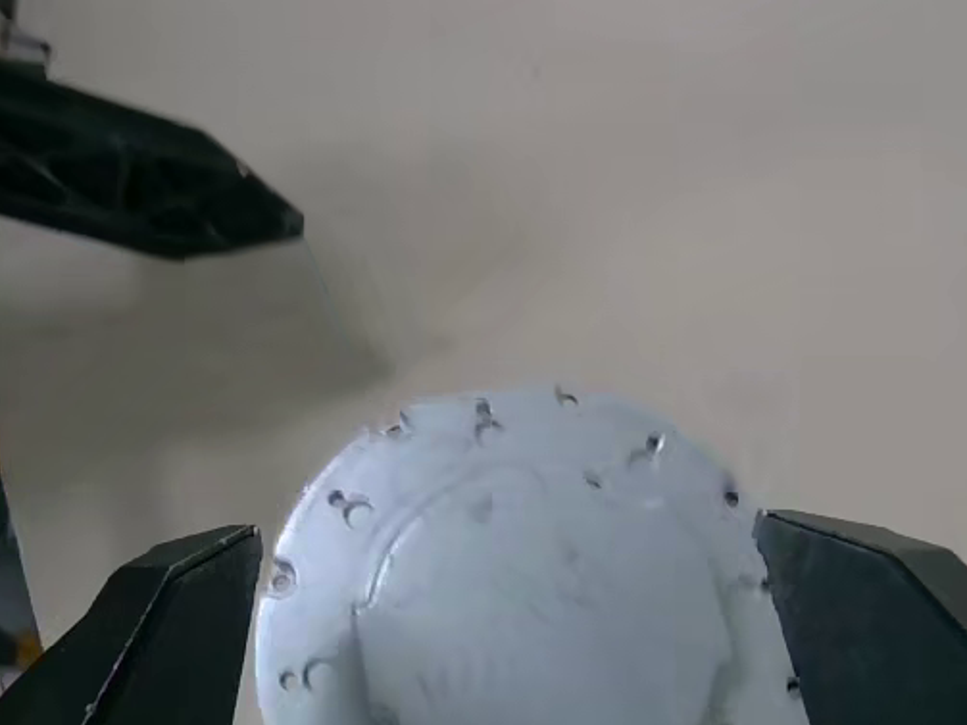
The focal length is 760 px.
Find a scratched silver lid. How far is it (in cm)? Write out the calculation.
Location: (521, 664)
Edge pixels: (263, 717), (770, 597)
Span in the image = √((770 − 263)² + (717 − 597)²) = 521 px
Actual span ≈ 6.8 cm
Depth = focal length × actual span / span in the image = 760 × 6.8 / 521 = 9.9 cm
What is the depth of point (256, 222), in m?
0.17
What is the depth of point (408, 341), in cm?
21.8
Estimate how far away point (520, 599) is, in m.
0.10
